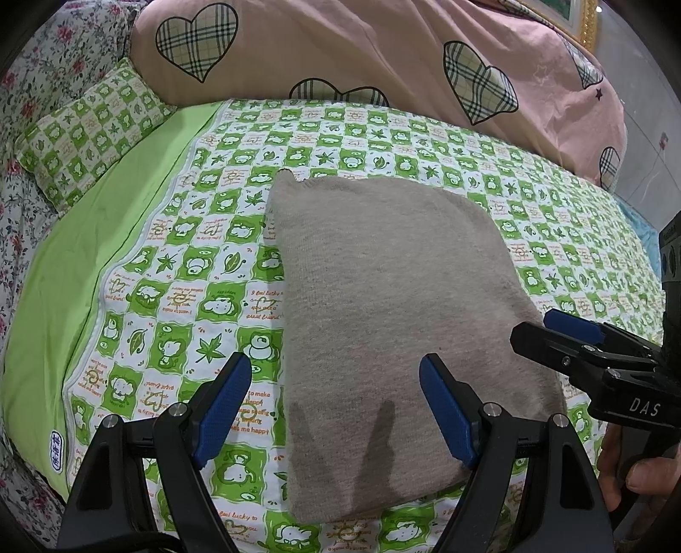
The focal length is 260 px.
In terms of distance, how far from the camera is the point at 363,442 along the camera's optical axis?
141 mm

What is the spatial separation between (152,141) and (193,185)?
0.247m

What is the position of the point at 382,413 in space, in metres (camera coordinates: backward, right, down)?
(-0.149, 0.029, 0.081)

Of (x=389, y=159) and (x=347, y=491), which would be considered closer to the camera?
(x=347, y=491)

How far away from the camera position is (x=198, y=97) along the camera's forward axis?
430 millimetres

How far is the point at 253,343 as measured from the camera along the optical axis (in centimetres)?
20.9

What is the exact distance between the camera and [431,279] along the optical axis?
8.04 inches

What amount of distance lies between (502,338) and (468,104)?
1.752ft

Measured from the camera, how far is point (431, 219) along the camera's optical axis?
0.252 meters

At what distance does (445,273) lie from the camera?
8.29 inches

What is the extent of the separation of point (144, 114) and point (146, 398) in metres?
0.577

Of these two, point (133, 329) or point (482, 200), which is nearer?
point (133, 329)

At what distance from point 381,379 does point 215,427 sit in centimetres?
11.2

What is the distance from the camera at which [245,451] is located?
0.156m

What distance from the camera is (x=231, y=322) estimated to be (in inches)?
8.57

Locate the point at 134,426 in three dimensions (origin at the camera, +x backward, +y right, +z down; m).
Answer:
(-0.061, -0.069, 0.049)

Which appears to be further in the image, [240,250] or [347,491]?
[240,250]

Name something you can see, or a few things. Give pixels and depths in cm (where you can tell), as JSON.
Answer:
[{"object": "beige knitted garment", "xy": [396, 323], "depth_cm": 18.0}, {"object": "small green checked pillow", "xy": [90, 127]}, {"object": "green checked bed sheet", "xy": [191, 263], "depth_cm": 25.0}]
